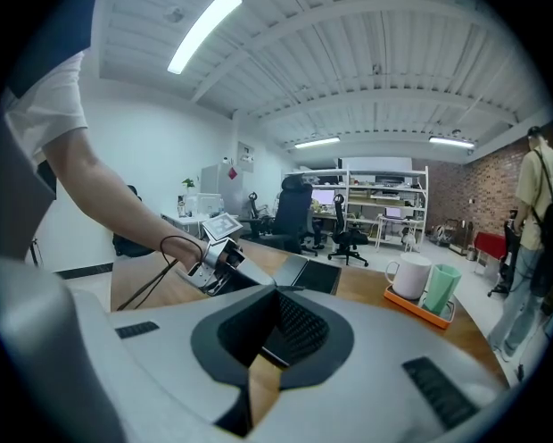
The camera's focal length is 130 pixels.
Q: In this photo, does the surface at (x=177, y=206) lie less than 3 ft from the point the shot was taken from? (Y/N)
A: N.
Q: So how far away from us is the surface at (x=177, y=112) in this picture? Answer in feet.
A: 5.1 ft or so.
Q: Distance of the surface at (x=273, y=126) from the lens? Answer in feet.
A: 9.9 ft or so.
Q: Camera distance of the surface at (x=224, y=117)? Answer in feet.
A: Maybe 7.4 ft.
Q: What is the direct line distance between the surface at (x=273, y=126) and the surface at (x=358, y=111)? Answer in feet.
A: Around 6.6 ft, point to point.
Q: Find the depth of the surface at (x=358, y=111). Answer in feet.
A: Its depth is about 6.5 ft.
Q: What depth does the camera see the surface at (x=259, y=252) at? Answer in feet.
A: Around 2.1 ft.
